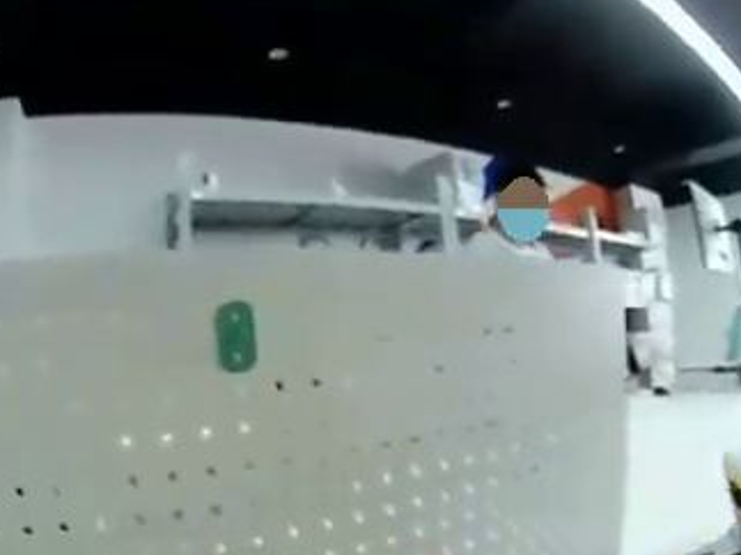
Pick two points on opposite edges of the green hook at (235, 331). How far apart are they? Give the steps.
Physical span ≈ 4.6 cm
Endpoints: (235, 301), (235, 372)
Span in the image = 372 − 301 = 71 px
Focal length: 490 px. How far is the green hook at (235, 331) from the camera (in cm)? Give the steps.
Distance = focal length × physical span ÷ span in the image = 490 × 4.6 ÷ 71 = 31.7 cm
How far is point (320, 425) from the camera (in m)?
0.332
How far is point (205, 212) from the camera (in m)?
2.318
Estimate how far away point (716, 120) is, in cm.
301.8
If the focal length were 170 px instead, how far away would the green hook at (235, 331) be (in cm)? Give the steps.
Distance = focal length × physical span ÷ span in the image = 170 × 4.6 ÷ 71 = 11.0 cm
